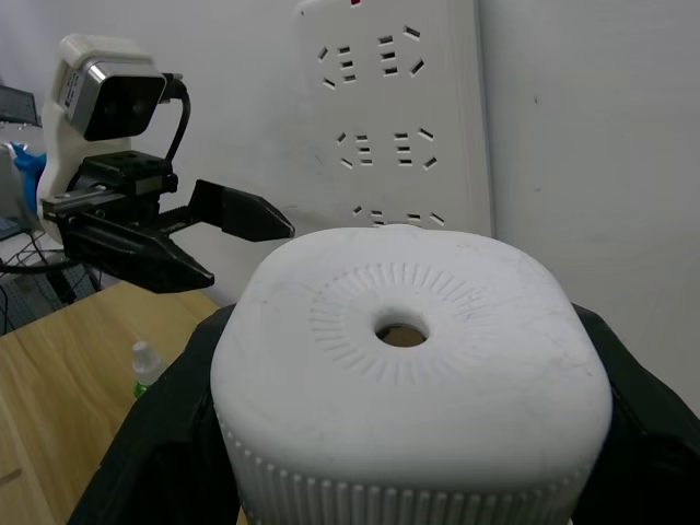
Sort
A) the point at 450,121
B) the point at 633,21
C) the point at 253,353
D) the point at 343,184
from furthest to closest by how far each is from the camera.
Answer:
1. the point at 343,184
2. the point at 450,121
3. the point at 633,21
4. the point at 253,353

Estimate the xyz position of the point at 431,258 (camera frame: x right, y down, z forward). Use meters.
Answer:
(0.016, 0.000, 0.080)

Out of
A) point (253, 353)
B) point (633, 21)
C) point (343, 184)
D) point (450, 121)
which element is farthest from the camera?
point (343, 184)

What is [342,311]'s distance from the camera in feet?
0.23

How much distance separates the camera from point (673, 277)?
164 millimetres

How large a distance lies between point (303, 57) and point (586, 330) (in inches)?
7.46

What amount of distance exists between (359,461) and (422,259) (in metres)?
0.04

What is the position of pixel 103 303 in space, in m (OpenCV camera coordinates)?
(-0.347, 0.061, 0.601)

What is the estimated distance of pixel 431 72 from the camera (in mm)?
176

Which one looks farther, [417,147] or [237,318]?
[417,147]

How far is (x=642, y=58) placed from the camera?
5.59 inches

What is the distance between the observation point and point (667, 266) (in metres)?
0.16

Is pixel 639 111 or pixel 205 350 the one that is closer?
pixel 205 350

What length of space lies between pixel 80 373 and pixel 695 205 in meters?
0.57

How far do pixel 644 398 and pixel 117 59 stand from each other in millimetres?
249

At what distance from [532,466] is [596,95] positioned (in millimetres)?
151

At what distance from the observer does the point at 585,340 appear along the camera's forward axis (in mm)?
65

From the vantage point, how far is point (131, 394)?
452 mm

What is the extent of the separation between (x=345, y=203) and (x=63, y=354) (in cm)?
45.9

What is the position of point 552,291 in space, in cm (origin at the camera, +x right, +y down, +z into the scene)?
(3.5, 0.5, 7.3)

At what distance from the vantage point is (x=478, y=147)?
0.18 meters

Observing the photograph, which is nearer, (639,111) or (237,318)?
(237,318)

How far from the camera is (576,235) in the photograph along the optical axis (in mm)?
186
